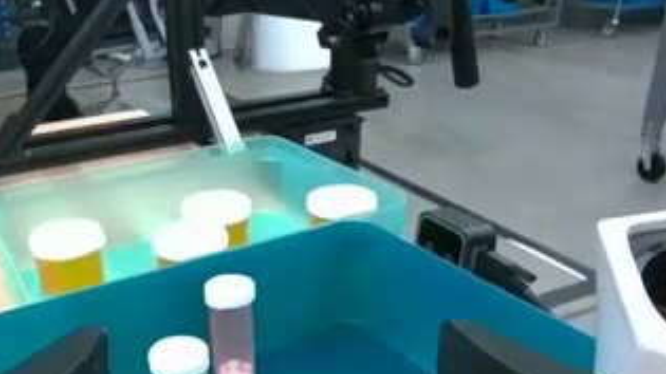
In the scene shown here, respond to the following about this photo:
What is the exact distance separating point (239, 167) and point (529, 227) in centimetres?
162.9

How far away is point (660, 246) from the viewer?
26.3cm

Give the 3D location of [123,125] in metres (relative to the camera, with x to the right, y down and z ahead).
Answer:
(-0.257, -0.076, 0.816)

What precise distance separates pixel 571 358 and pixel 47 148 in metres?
0.607

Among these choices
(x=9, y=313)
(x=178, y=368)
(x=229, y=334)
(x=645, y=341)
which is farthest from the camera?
(x=229, y=334)

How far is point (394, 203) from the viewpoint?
0.455 m

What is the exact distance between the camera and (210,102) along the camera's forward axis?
0.779 metres

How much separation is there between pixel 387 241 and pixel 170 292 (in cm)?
13.3

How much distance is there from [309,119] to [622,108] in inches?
105.37

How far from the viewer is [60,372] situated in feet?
0.258

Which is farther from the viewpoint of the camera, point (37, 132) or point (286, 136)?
point (286, 136)

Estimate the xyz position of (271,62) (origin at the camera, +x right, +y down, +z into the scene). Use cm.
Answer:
(-36.9, -72.0, 402.8)

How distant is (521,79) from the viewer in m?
3.749

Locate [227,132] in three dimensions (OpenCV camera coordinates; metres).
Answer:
(-0.120, -0.061, 0.765)

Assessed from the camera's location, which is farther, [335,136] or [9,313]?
[335,136]

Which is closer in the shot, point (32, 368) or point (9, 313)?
point (32, 368)

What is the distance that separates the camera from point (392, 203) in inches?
17.92

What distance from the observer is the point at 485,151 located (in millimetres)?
2739

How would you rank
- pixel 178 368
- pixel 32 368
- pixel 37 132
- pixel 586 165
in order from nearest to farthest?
pixel 32 368 → pixel 178 368 → pixel 37 132 → pixel 586 165

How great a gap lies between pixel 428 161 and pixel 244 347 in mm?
2288

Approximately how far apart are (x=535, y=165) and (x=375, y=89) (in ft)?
5.743

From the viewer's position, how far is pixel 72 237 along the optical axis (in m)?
0.393

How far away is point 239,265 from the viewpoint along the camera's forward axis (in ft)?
1.280
